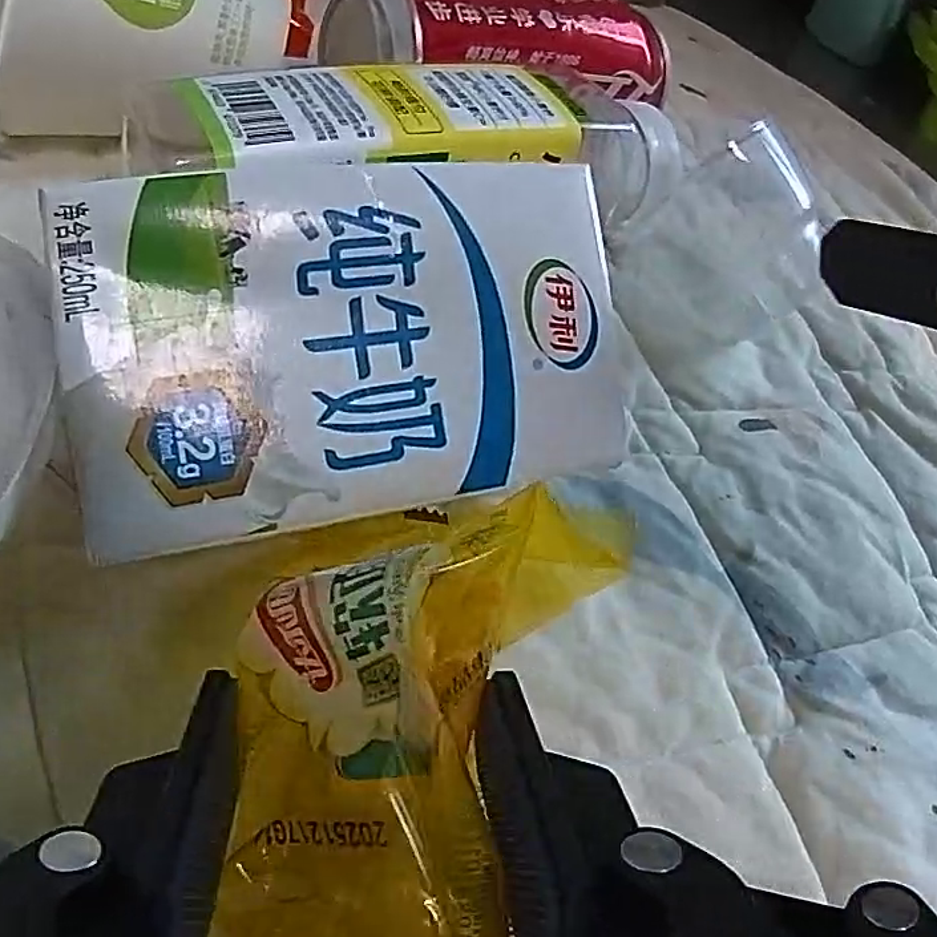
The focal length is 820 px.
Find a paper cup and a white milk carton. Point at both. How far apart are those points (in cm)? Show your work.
Paper cup: at (99, 21), depth ≈ 19.1 cm
White milk carton: at (283, 346), depth ≈ 13.5 cm
Difference in the image plane ≈ 12.0 cm
Depth difference = 19.1 − 13.5 = 5.6 cm
Straight-line distance = √(difference in the image plane² + depth difference²) = √(12.0² + 5.6²) = 13.2 cm
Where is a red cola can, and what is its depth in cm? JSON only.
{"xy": [394, 9], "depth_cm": 21.0}
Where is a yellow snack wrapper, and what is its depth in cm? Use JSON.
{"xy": [356, 916], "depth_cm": 9.6}
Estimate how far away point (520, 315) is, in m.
0.150
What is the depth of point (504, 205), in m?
0.147
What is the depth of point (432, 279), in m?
0.143
